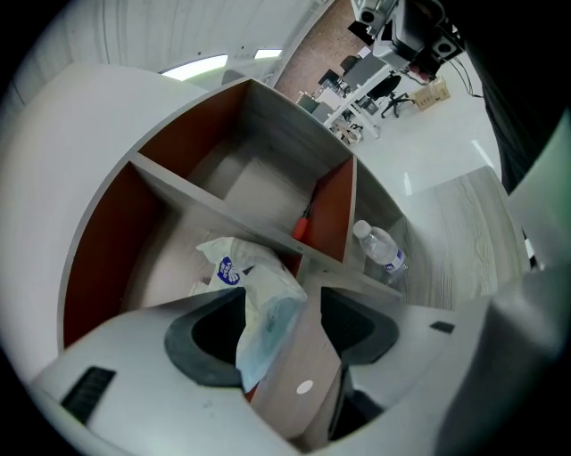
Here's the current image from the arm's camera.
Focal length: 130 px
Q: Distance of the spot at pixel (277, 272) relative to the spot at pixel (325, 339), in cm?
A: Approximately 31.2 cm
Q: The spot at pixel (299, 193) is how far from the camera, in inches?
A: Approximately 12.9 in
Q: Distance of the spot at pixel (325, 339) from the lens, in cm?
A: Approximately 27.0 cm
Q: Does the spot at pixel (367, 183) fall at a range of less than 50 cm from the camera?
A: Yes
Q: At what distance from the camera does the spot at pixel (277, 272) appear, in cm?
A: Approximately 11.1 cm
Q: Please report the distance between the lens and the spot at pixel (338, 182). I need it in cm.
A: Approximately 27.0 cm
